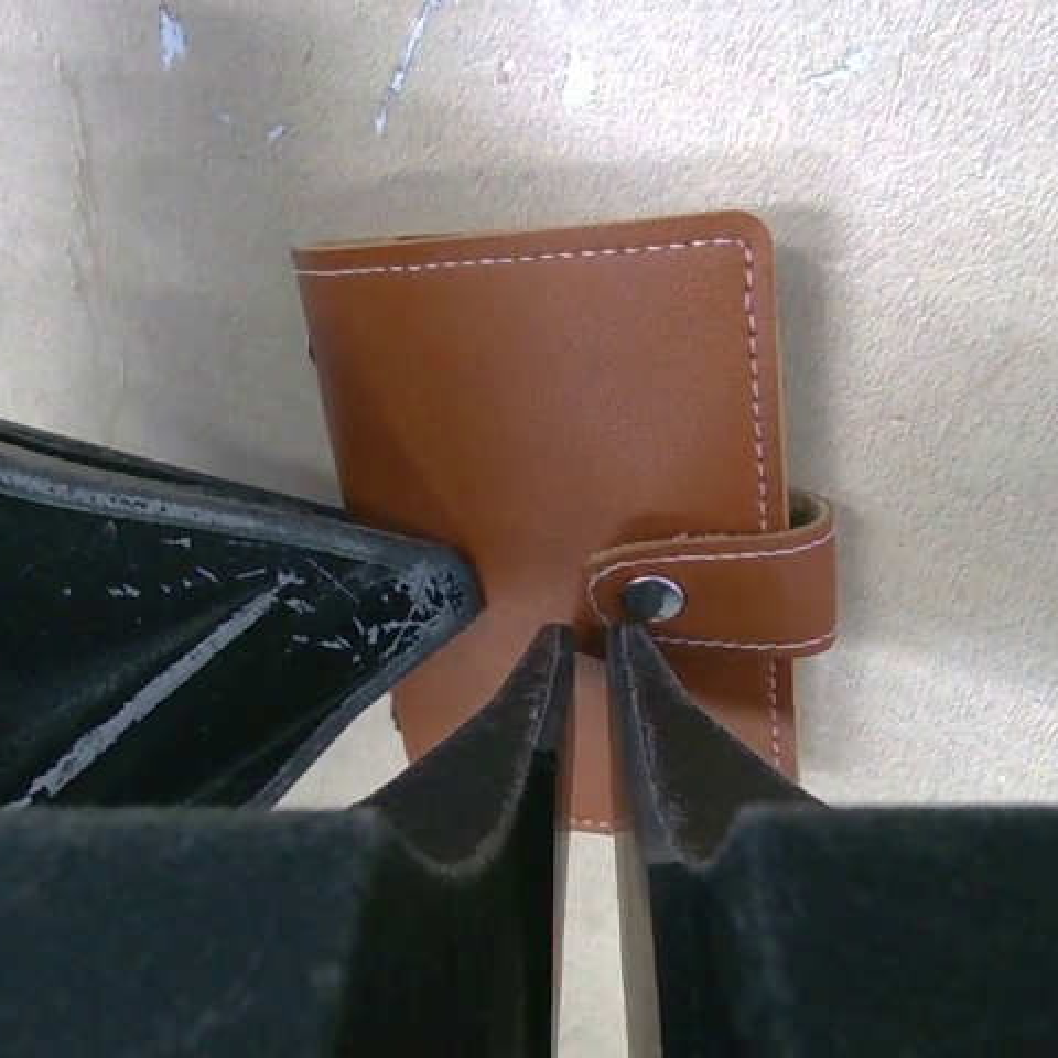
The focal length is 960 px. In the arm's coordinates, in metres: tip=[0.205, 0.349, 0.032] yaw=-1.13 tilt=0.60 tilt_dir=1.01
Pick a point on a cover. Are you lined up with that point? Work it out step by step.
Cover: at (552, 395)
Spot straight below the gripper: (635, 583)
Offset right in the picture ~ -0.006 m
Offset up in the picture ~ 0.039 m
Picture right, in the arm's axes = (cos(yaw), sin(yaw)) = (cos(-1.13), sin(-1.13)) = (0.427, -0.904)
Picture up, in the arm's axes = (-sin(yaw), cos(yaw)) = (0.904, 0.427)
Move = offset right * picture right + offset up * picture up = -0.006 * (0.427, -0.904) + 0.039 * (0.904, 0.427) = (0.033, 0.022) m
Goal = tip + move = (0.205, 0.349) + (0.033, 0.022) = (0.238, 0.371) m
Distance to move = sqrt(0.033**2 + 0.022**2) = 0.040 m
Lined up (within 0.02 m)? 0.040 >= 0.02, so no
